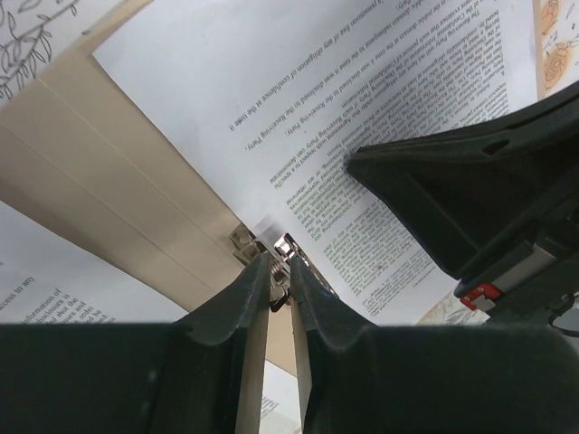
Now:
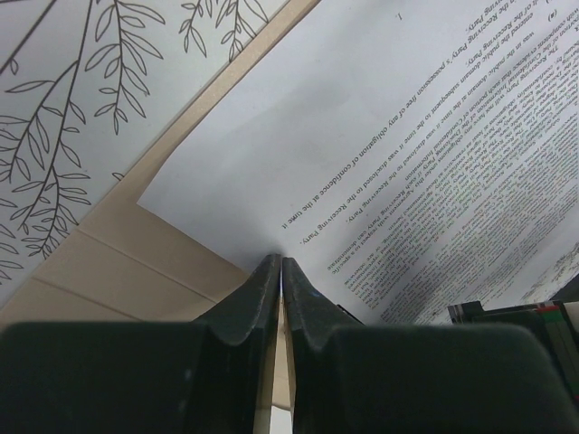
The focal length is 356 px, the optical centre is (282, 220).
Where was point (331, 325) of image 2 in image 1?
on the gripper
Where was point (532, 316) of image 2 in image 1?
moved
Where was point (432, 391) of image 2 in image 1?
on the gripper
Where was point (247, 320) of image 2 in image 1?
on the gripper
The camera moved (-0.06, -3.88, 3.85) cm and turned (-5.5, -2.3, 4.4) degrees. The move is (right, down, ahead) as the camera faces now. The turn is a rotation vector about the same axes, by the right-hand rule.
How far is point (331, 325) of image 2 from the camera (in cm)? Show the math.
In image 1: it moves with the camera, so can't triangulate
Depth ≈ 7.8 cm
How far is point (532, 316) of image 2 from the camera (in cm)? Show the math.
In image 1: it moved, so can't triangulate
Depth ≈ 12.9 cm
